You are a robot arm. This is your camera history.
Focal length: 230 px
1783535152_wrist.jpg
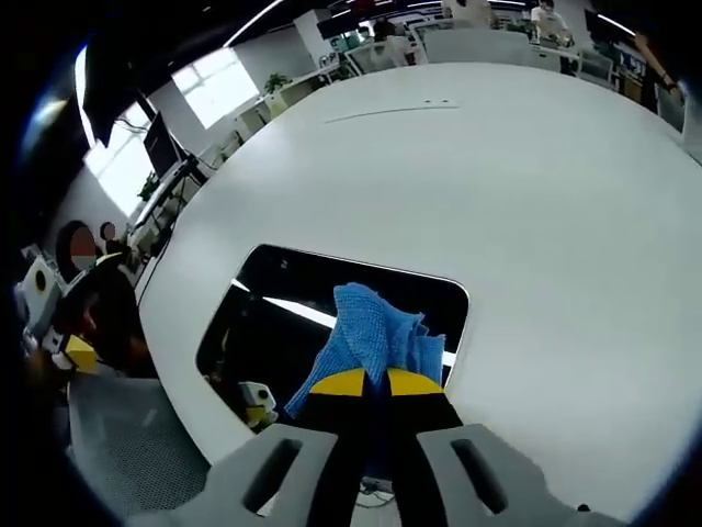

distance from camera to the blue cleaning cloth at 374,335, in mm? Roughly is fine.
~109 mm

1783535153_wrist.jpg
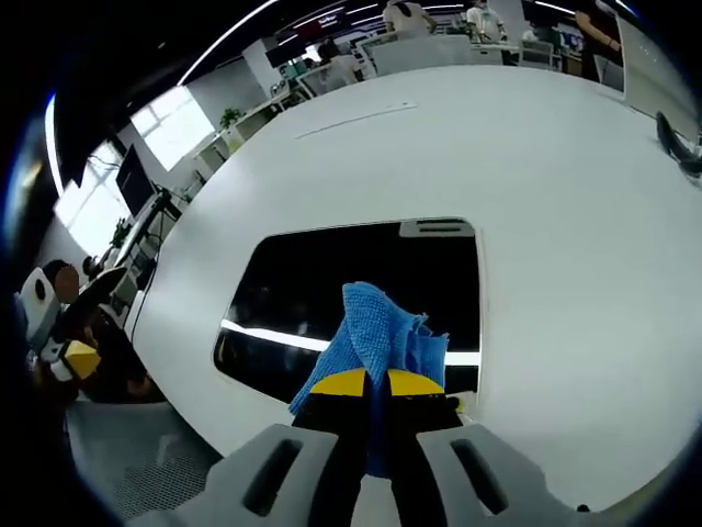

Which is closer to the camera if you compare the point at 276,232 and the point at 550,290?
the point at 550,290

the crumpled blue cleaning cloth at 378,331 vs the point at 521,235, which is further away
the point at 521,235

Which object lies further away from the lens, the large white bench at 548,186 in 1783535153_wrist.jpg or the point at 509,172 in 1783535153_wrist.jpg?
the point at 509,172 in 1783535153_wrist.jpg

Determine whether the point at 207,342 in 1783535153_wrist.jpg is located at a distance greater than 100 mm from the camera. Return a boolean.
true

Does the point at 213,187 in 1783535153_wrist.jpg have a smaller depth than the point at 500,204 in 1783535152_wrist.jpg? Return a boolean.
false

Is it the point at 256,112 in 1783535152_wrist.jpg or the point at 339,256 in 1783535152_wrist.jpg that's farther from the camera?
the point at 256,112 in 1783535152_wrist.jpg

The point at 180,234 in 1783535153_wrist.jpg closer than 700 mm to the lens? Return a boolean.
true

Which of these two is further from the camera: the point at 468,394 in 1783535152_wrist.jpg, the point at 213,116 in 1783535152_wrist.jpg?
the point at 213,116 in 1783535152_wrist.jpg

